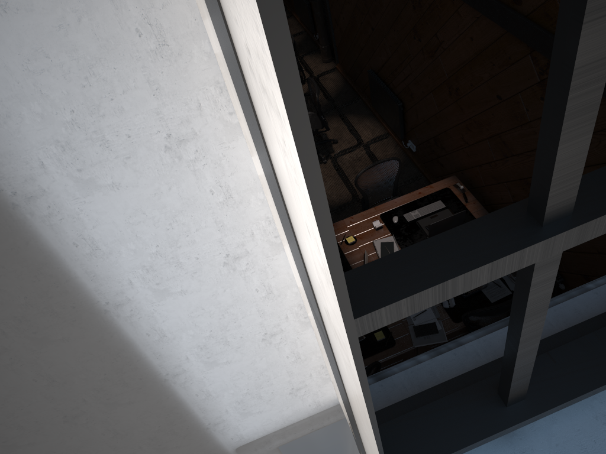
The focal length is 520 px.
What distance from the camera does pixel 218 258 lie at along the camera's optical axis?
48.1 inches

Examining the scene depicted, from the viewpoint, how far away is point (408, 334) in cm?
471

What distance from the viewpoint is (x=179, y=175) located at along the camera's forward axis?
1034 mm

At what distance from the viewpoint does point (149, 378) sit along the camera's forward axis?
4.74 ft

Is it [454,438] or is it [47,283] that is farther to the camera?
[454,438]

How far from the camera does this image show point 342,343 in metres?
0.60

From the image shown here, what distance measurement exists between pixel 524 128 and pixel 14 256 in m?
4.25

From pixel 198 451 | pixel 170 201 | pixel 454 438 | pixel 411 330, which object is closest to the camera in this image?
pixel 170 201

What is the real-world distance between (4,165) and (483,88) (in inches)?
181

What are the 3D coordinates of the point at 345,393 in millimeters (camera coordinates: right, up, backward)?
(83, -322, -1014)

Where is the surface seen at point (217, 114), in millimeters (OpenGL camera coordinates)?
(-158, 208, -972)

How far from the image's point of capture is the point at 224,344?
4.77 feet

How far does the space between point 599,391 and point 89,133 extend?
5.00ft

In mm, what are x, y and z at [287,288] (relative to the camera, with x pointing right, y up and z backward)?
(-41, -161, -1380)

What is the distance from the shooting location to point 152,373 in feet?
4.71

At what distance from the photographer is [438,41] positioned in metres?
5.30

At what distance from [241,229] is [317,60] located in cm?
892

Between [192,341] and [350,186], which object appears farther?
[350,186]

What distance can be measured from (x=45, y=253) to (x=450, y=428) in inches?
46.2

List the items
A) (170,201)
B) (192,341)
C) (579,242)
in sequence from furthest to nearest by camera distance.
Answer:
1. (192,341)
2. (170,201)
3. (579,242)

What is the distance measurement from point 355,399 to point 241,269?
56 cm

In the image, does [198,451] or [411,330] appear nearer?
[198,451]

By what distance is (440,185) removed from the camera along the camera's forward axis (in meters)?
5.84
